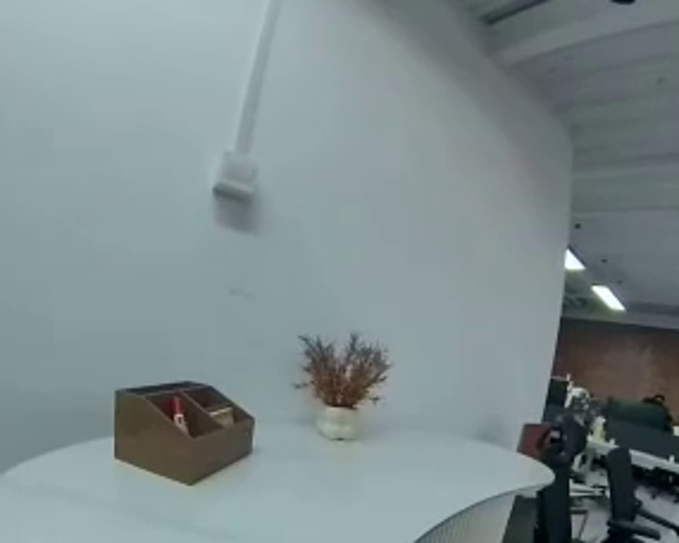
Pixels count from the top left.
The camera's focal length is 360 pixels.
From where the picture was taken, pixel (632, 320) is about 4.52 m away.
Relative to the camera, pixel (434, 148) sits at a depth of 1.32 m.
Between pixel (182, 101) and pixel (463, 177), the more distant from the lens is pixel (463, 177).
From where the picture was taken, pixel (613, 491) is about 1.25 m away.
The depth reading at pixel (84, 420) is 0.60 m.
